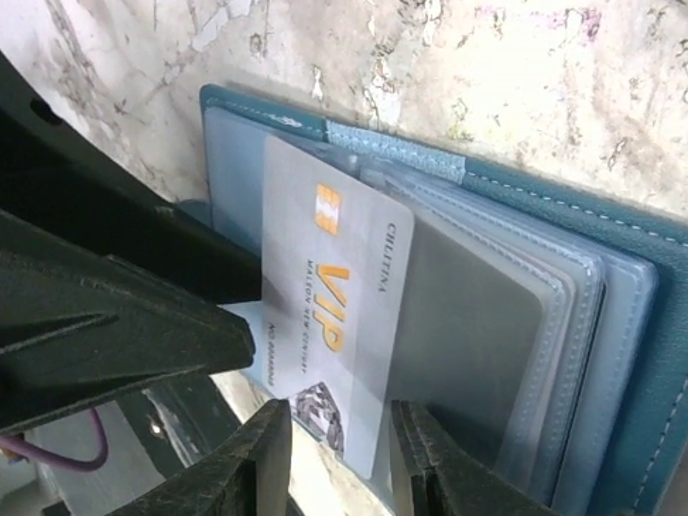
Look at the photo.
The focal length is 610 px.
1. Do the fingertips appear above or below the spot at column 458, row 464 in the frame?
above
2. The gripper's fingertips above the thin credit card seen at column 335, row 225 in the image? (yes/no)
no
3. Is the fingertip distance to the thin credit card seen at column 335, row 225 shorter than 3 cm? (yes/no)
no
